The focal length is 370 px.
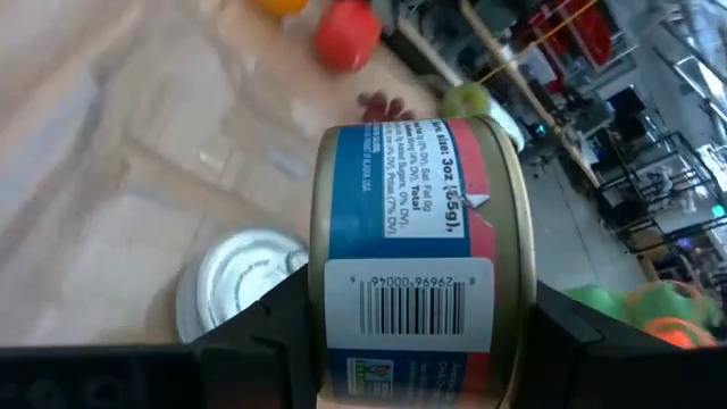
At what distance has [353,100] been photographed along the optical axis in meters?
0.429

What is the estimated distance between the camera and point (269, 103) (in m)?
0.317

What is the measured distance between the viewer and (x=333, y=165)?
8.2cm

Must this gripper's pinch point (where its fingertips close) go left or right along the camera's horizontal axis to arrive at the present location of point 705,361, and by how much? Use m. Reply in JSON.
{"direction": "right", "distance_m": 0.026}

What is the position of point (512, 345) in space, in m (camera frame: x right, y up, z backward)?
(0.030, -0.028, -0.074)

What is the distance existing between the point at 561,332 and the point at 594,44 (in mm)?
5024

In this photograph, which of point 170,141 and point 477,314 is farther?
point 170,141

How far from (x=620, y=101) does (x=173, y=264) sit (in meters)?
5.366

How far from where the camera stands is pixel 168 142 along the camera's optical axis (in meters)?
0.230

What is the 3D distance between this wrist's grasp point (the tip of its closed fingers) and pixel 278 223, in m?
0.172

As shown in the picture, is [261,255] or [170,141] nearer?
[261,255]

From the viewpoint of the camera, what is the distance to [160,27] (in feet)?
0.871

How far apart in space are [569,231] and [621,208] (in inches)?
35.43

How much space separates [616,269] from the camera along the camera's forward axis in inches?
157.99

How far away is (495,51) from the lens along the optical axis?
2.067m

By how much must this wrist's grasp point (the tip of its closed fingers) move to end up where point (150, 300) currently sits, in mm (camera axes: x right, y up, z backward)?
(-117, -28, -74)

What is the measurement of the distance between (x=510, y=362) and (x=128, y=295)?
0.176 metres

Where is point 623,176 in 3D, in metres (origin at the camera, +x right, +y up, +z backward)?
(3.022, 0.357, -4.290)

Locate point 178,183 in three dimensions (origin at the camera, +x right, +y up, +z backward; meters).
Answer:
(-0.112, 0.014, -0.223)

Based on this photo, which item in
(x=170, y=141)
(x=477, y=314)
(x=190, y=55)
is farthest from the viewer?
(x=190, y=55)

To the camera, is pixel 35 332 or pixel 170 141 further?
pixel 170 141

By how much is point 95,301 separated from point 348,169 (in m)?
0.155

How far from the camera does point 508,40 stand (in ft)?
7.352

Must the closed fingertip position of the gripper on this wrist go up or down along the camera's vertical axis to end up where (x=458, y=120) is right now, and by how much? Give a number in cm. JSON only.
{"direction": "up", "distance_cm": 4.0}

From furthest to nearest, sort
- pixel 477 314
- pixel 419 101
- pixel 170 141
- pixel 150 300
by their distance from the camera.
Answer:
1. pixel 419 101
2. pixel 170 141
3. pixel 150 300
4. pixel 477 314

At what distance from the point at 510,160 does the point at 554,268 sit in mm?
3719

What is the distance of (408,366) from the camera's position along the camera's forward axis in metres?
0.076
